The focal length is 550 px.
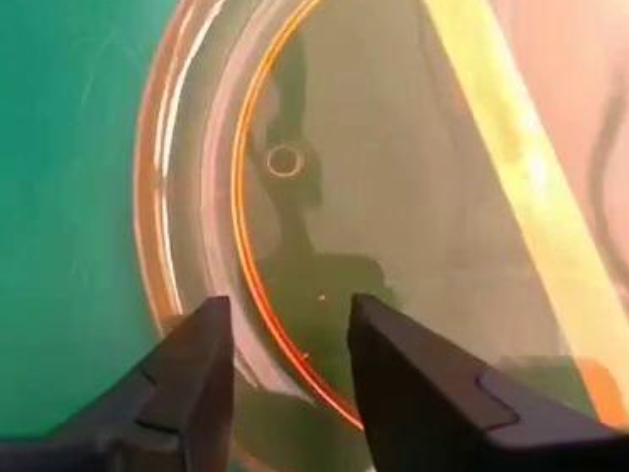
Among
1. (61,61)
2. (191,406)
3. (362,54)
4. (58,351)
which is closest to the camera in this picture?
(191,406)

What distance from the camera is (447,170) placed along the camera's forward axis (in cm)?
13.5

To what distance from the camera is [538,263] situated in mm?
136

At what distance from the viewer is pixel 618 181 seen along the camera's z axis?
0.146m

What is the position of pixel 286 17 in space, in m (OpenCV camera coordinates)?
(-0.007, -0.053, 0.135)

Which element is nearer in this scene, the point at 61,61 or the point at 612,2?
the point at 61,61

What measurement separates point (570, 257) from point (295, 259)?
66 millimetres

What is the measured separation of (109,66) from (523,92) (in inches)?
3.96

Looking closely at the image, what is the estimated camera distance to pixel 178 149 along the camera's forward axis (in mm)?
117

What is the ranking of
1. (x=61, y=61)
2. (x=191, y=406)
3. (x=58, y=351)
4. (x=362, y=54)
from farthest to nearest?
(x=362, y=54) > (x=61, y=61) > (x=58, y=351) > (x=191, y=406)

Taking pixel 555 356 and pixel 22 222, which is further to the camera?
pixel 555 356

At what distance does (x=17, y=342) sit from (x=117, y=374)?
0.019 metres

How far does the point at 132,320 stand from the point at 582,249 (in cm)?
10.5

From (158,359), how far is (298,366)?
0.138 feet

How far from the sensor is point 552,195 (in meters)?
0.141

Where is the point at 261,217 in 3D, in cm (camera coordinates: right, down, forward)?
(-1.2, -0.4, 11.9)

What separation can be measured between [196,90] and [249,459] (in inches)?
3.11

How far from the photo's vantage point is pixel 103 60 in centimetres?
11.8

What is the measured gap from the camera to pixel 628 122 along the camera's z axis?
0.150 metres

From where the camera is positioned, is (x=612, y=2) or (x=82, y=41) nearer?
(x=82, y=41)

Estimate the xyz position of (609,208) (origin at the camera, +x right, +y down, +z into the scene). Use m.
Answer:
(0.070, -0.006, 0.144)

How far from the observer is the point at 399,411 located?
0.263 feet

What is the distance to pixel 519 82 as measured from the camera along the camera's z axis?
0.146 metres
